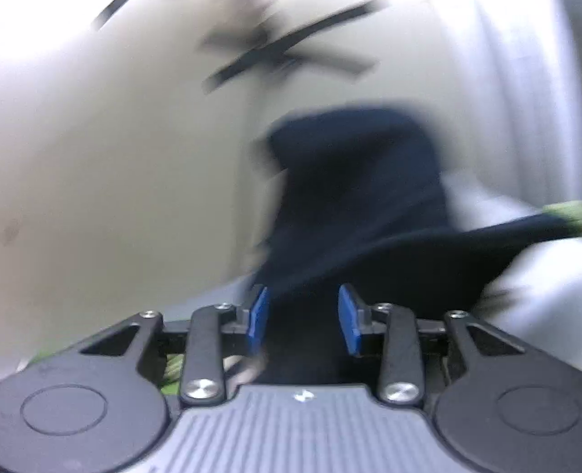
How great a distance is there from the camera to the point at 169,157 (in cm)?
34.6

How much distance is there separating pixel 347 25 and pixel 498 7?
0.213 m

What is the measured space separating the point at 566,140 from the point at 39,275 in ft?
2.450

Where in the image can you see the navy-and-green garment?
[355,193]

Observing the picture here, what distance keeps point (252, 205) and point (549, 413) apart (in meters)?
0.347

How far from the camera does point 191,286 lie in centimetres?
40.0

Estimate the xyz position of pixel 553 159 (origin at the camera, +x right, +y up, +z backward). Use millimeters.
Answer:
(353, 101, -346)

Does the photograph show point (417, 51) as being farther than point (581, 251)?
Yes

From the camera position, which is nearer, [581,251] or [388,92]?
[581,251]

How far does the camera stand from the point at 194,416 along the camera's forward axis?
2.05 inches

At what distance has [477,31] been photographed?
331 mm

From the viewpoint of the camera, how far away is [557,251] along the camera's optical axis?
0.218 metres

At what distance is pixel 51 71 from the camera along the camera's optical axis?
296 mm

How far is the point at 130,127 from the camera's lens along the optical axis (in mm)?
331

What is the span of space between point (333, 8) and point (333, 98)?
0.362 feet

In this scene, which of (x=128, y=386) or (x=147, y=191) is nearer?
(x=128, y=386)

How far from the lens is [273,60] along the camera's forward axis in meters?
0.325

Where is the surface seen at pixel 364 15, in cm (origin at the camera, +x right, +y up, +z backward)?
(8.1, 25.3, -32.0)
